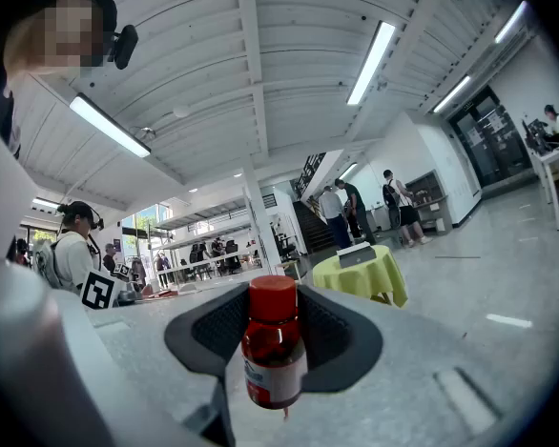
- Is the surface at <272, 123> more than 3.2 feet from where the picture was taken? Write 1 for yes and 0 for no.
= 1
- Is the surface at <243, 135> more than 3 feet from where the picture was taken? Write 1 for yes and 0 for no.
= 1
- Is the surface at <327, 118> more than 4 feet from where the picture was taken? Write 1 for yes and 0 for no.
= 1
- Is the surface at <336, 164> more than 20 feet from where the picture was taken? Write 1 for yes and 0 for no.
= 0
